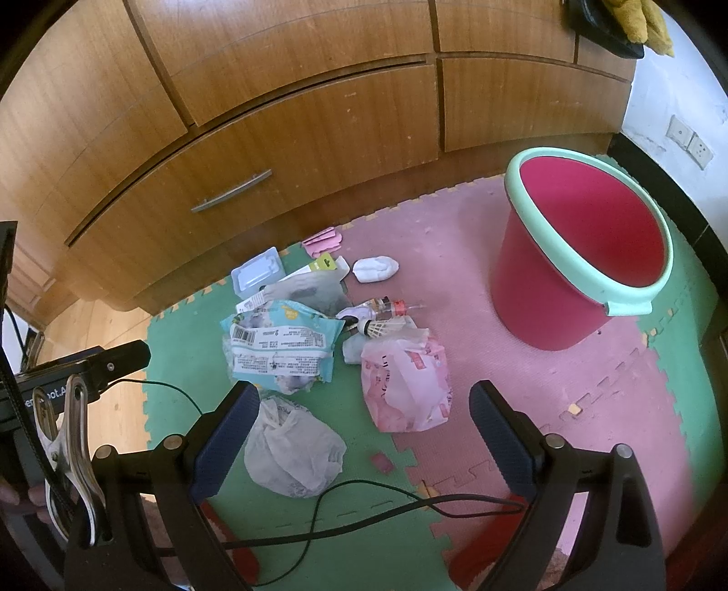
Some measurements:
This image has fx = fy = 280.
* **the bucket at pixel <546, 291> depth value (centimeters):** 27.1
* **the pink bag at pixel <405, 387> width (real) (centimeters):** 12.3
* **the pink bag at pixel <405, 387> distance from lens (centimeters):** 33.6
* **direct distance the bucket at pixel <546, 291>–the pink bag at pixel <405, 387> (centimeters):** 20.6
